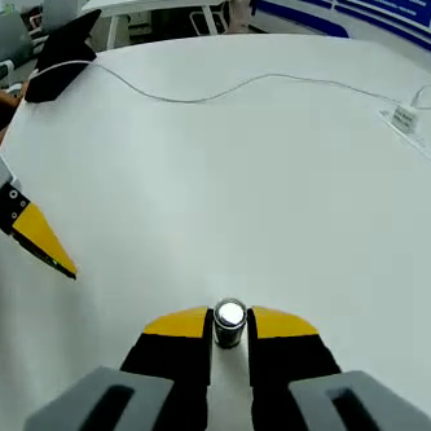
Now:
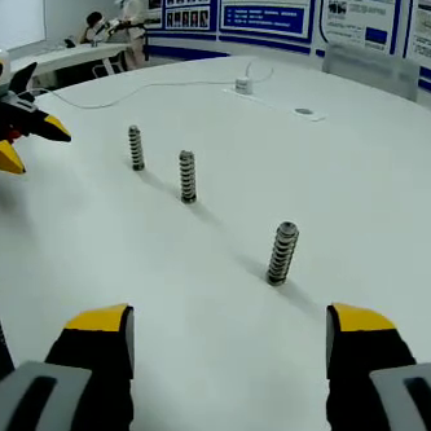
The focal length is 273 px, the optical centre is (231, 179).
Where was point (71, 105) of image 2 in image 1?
[138, 86]
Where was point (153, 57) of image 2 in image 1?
[260, 13]
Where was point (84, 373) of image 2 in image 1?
on the gripper
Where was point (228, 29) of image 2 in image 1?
[347, 0]
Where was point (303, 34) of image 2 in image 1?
[430, 28]
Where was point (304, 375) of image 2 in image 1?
out of view
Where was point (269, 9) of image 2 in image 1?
out of view
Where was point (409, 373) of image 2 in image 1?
on the gripper
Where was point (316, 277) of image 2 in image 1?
out of view
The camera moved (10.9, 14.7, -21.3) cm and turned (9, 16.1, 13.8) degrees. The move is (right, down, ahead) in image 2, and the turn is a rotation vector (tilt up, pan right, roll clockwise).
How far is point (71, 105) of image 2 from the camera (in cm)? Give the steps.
Same point in image 1: (138, 86)
Lens distortion: too large to triangulate
Depth ≈ 58.1 cm
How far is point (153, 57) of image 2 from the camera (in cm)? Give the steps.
Same point in image 1: (260, 13)
Lens distortion: too large to triangulate
Depth ≈ 400.6 cm
